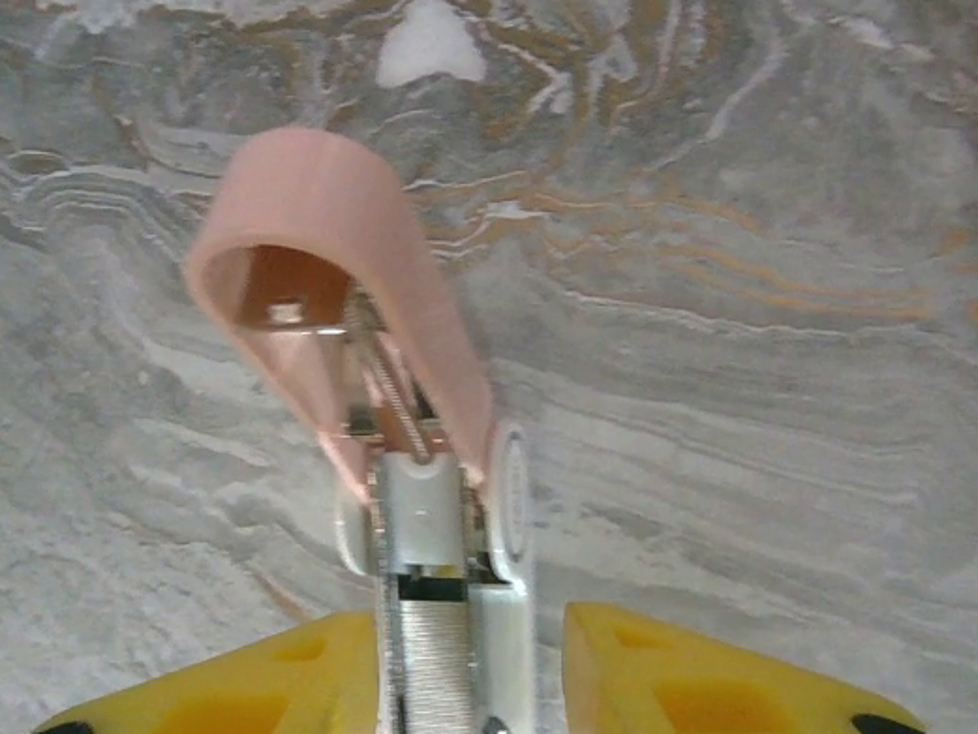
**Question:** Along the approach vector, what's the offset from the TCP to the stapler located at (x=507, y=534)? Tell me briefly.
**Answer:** 24 mm or so.

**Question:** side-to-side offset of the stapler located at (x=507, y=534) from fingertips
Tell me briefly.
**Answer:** Estimate: 6 mm to the right.

